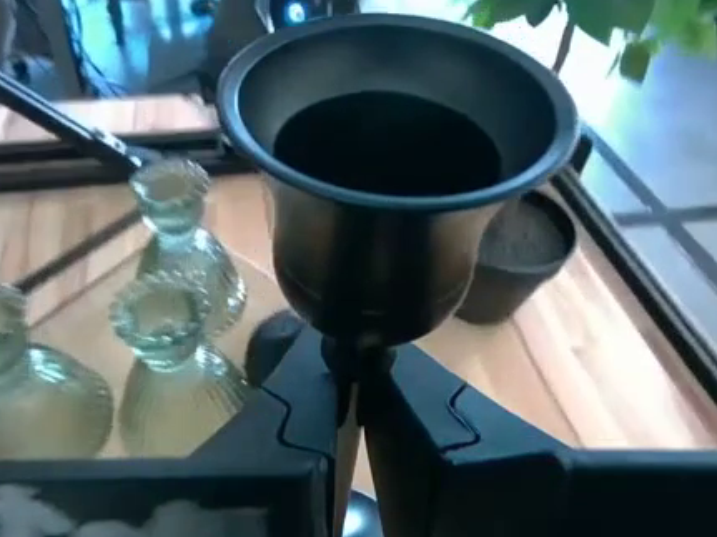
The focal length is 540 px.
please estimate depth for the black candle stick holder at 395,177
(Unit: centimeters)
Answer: 9.5
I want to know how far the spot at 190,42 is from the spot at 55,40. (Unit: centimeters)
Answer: 106.6
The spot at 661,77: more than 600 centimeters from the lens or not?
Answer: no
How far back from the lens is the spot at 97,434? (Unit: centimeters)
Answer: 25.8
